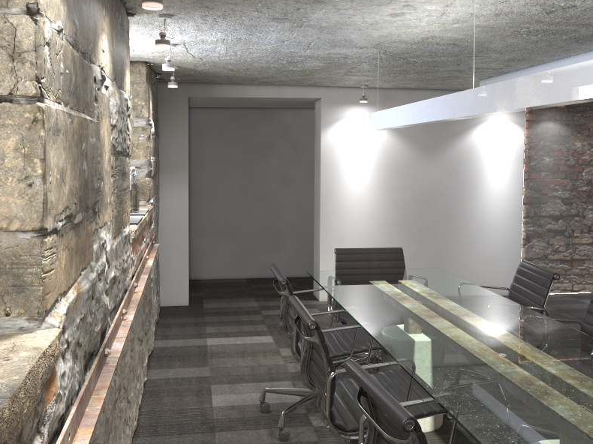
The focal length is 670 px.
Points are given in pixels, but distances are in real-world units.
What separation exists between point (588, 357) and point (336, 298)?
135 centimetres

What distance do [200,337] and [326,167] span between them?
85.7 inches

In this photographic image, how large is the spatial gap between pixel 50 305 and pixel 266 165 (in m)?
6.45

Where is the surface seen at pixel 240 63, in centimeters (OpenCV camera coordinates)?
(-42, -120, 498)

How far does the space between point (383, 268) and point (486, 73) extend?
6.71ft

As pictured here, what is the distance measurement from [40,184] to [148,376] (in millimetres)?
3275

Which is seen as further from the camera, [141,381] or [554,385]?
[141,381]

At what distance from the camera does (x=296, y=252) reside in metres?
8.04

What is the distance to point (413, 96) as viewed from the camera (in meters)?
6.68

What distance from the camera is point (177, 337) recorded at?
5.40 meters

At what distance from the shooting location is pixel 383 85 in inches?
250

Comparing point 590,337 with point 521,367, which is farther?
point 590,337

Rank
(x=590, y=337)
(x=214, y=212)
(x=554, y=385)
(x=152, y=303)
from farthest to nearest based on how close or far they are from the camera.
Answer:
1. (x=214, y=212)
2. (x=152, y=303)
3. (x=590, y=337)
4. (x=554, y=385)

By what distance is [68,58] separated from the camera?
1677 mm

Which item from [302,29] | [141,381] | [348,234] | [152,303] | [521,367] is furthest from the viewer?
[348,234]

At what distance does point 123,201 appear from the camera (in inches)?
119

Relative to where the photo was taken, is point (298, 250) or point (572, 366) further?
point (298, 250)

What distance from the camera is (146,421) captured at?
369 centimetres

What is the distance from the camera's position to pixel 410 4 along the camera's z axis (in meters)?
3.00

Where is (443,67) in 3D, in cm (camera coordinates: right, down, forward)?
(114, -120, 509)

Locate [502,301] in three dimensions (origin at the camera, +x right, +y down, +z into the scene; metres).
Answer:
(1.07, 0.41, 3.44)

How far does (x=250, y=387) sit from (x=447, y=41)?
2.45m

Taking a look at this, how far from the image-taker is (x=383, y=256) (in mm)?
4506
